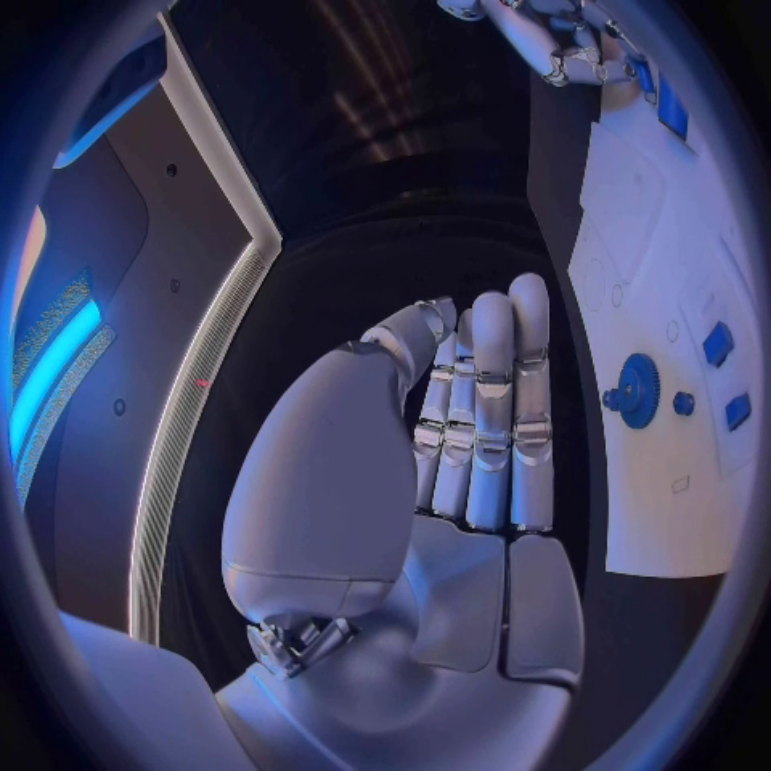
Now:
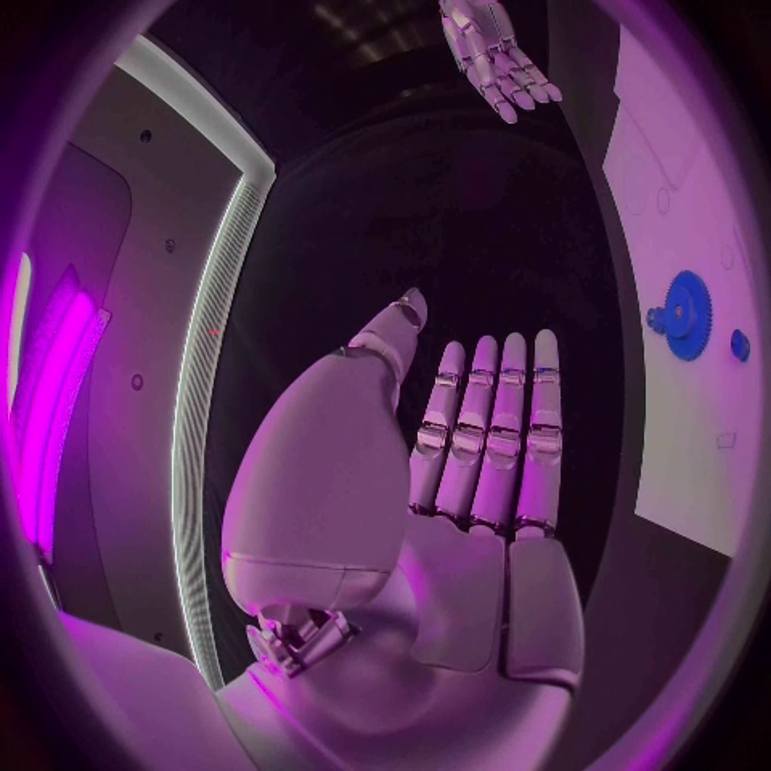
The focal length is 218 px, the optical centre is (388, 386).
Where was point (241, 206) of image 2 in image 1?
[246, 269]
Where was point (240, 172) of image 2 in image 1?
[250, 237]
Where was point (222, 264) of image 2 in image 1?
[220, 319]
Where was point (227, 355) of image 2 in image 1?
[211, 410]
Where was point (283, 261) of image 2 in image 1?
[278, 332]
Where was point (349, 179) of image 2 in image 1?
[347, 268]
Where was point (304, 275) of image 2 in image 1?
[297, 350]
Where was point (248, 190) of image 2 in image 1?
[254, 256]
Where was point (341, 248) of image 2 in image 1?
[334, 331]
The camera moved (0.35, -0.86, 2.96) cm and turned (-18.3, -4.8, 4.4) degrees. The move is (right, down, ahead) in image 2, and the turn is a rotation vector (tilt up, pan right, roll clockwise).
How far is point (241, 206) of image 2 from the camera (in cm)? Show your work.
Match in image 1: (246, 269)
Lens distortion: too large to triangulate
Depth ≈ 117.8 cm
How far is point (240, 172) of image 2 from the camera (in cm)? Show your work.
Match in image 1: (250, 237)
Lens distortion: too large to triangulate
Depth ≈ 112.1 cm
